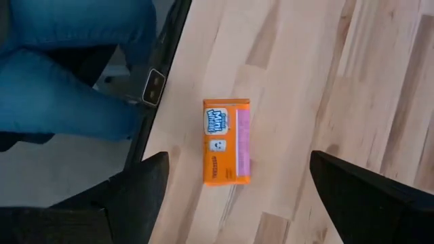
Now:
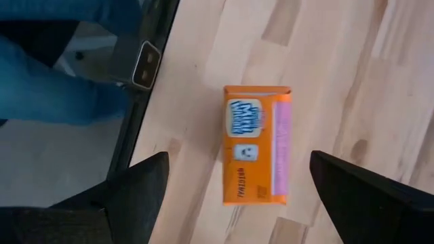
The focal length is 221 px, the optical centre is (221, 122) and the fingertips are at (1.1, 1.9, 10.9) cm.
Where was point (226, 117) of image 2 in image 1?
[204, 121]
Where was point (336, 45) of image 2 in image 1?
[306, 67]
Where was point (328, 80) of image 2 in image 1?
[301, 95]
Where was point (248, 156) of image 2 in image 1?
[219, 148]
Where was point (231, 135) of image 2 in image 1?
[207, 133]
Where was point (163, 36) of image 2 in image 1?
[167, 65]
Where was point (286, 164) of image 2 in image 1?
[247, 154]
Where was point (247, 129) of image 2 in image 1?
[218, 128]
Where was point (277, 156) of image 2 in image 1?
[239, 148]
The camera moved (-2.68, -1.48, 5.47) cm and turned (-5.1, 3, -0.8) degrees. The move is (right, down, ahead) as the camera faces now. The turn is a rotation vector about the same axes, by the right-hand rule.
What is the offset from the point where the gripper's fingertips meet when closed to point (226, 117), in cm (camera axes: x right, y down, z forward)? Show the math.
Same point in image 1: (204, 121)
Lens distortion: small
With the camera's turn undone = (204, 121) rotated by (5.1, -3, 0.8) degrees = (192, 101)
Parallax in x = 192 - 226 = -34 px
Pixels from centre = 192 - 221 = -29 px
Depth = (focal length · move right - pixels from centre · move ahead) / parallax = (221 · (-2.68) - (-29) · 5.47) / (-34) = (-592.28 - (-158.63)) / (-34) = -433.65 / (-34) = 12.8 cm
Right of the camera = (x - centre x) · depth / focal length = (226 - 221) · 12.8 / 221 = 0.3 cm
Down from the camera = (y - centre y) · depth / focal length = (117 - 122) · 12.8 / 221 = -0.3 cm
From the fingertips = (right, down, depth) - fingertips = (0.3, -0.3, 12.8) - (1.1, 1.9, 10.9) = (-0.8, -2.2, 1.9) cm
Between the fingers? no
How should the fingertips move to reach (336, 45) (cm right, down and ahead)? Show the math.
Same point in image 1: (306, 67)
Lens distortion: small
With the camera's turn undone = (306, 67) rotated by (5.1, -3, 0.8) degrees = (296, 48)
Parallax in x = 296 - 336 = -40 px
Pixels from centre = 296 - 221 = 75 px
Depth = (focal length · move right - pixels from centre · move ahead) / parallax = (221 · (-2.68) - 75 · 5.47) / (-40) = (-592.28 - 410.25) / (-40) = -1002.53 / (-40) = 25.1 cm
Right of the camera = (x - centre x) · depth / focal length = (336 - 221) · 25.1 / 221 = 13.1 cm
Down from the camera = (y - centre y) · depth / focal length = (45 - 122) · 25.1 / 221 = -8.7 cm
From the fingertips = (right, down, depth) - fingertips = (13.1, -8.7, 25.1) - (1.1, 1.9, 10.9) = (12.0, -10.6, 14.2) cm
Between the fingers? no
